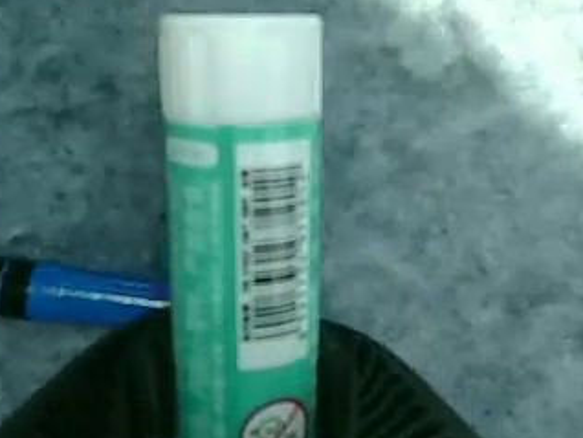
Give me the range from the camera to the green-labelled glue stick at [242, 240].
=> It's 10.4 cm away.
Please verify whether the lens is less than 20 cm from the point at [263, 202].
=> yes
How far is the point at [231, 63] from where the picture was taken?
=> Roughly 9.7 cm.
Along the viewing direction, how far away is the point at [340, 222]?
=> Approximately 13.9 cm.
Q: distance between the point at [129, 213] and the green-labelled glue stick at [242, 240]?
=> I'd say 4.1 cm.
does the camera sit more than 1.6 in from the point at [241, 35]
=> yes
